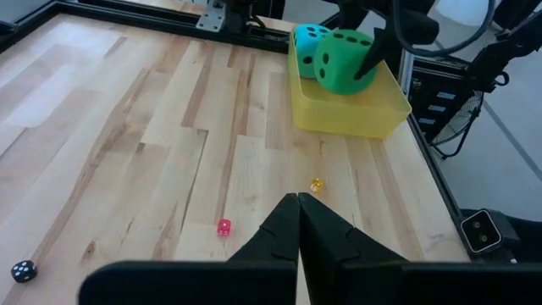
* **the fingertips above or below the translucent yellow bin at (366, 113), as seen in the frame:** below
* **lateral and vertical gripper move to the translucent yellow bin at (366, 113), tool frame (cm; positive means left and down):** -13, 3
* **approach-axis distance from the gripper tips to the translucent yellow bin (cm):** 33
